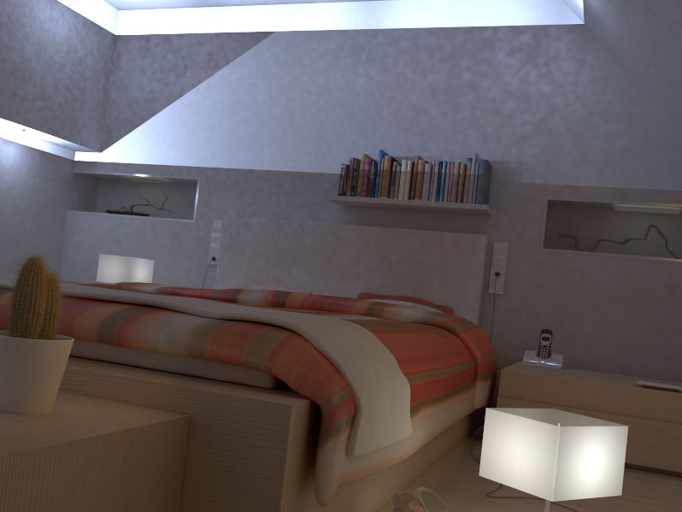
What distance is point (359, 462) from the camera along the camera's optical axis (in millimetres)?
1647

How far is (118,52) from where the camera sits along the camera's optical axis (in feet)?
17.2

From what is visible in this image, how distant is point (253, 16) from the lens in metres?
4.93

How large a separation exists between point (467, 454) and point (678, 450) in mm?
842

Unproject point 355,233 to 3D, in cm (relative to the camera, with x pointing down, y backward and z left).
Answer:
(-13, -447, -8)

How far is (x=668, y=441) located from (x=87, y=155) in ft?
13.3

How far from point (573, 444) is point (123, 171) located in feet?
13.4

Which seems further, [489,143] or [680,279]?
[489,143]

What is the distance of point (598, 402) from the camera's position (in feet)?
10.4

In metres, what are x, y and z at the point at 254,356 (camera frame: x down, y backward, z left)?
(0.20, -1.52, 0.18)

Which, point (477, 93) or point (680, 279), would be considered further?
point (477, 93)

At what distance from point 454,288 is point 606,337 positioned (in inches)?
32.8

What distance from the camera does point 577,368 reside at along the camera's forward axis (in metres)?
4.11

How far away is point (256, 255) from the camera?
184 inches

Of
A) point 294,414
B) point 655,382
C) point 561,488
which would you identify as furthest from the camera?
point 655,382

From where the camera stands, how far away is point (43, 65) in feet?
15.2

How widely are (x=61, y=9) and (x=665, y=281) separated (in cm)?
390

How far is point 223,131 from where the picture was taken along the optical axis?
16.2 ft

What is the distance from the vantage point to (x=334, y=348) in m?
1.63

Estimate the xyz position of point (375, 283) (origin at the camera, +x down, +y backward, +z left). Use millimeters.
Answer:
(159, -4407, -200)

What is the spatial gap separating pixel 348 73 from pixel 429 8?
24.0 inches

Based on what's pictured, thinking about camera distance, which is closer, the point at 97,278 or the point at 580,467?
the point at 580,467

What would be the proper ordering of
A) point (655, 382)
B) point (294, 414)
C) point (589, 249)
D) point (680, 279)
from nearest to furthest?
point (294, 414), point (655, 382), point (680, 279), point (589, 249)
